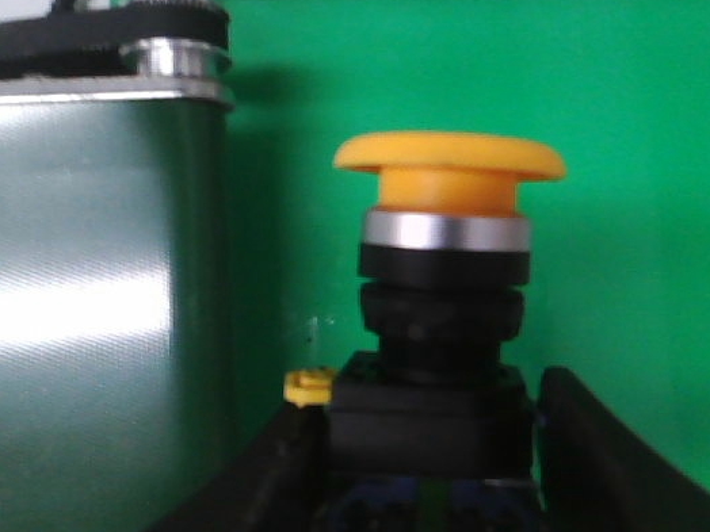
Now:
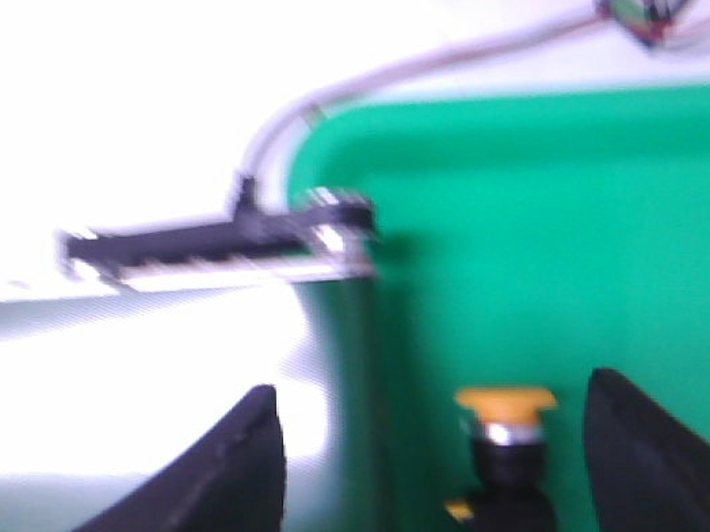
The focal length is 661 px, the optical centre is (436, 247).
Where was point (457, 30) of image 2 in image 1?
out of view
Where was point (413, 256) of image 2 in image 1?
[288, 99]
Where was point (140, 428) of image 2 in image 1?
out of view
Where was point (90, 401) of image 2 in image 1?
out of view
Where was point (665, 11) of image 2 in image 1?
out of view
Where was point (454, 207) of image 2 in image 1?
[339, 40]
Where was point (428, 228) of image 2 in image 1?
[306, 63]
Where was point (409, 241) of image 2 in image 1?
[281, 79]
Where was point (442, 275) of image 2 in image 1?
[321, 123]
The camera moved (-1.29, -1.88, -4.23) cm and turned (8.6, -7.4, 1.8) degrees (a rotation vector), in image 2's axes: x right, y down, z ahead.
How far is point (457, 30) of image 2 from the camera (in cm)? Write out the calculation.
In image 1: out of view, so can't triangulate
Depth by eye ≈ 30.4 cm
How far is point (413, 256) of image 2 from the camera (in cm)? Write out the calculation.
In image 1: (288, 99)
Lens distortion: small
With the camera's turn undone = (288, 99) rotated by (-8.6, 7.4, -1.8) degrees = (375, 206)
Shift in y = 206 - 256 = -50 px
Pixels from centre = 206 - 247 = -41 px
Depth = (focal length × move down - pixels from centre × move ahead) / shift = (661 × (-1.88) - (-41) × (-4.23)) / (-50) = (-1242.68 - 173.43) / (-50) = -1416.11 / (-50) = 28.3 cm
